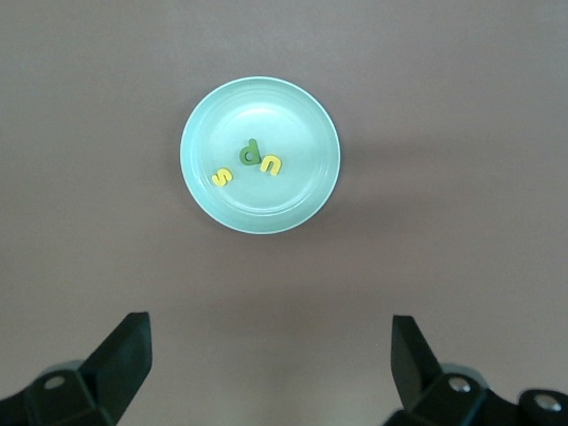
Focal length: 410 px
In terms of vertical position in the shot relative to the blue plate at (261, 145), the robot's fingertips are further down.
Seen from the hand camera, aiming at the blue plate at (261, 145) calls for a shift up.
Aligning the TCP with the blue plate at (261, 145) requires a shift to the left.
